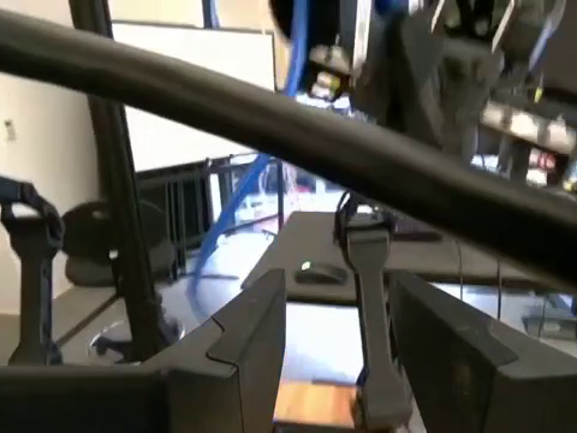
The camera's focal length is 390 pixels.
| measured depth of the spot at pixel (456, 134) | 21.1 cm |
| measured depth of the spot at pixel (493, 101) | 22.1 cm |
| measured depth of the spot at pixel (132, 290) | 59.3 cm |
